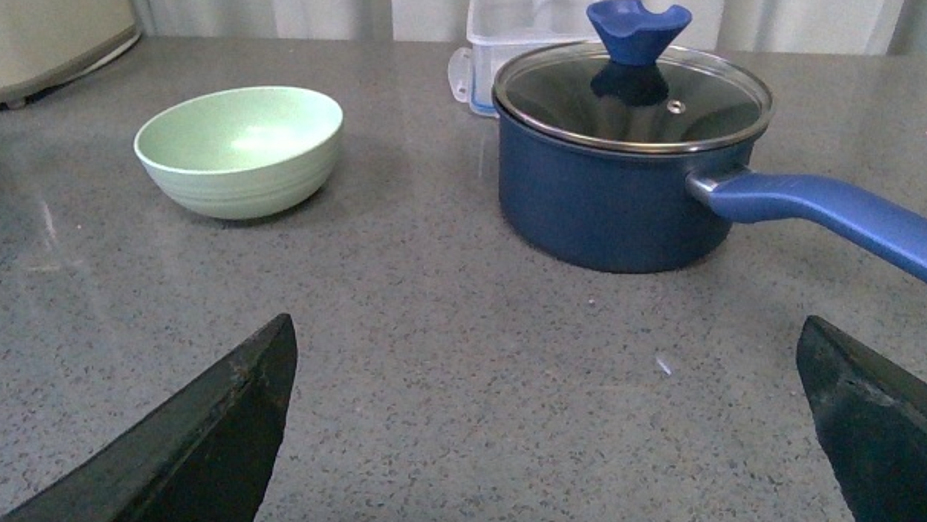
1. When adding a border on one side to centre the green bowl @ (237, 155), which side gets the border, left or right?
left
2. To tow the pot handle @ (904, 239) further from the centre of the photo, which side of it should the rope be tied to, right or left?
right
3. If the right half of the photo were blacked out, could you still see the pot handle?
no
